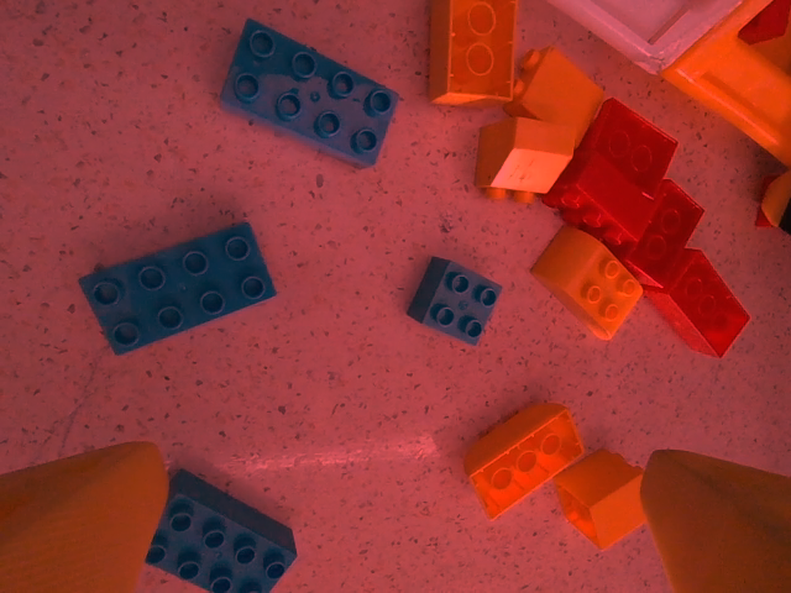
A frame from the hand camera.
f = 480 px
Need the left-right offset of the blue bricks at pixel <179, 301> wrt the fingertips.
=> 3.3 in left
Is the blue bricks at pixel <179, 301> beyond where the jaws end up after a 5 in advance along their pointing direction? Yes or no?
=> no
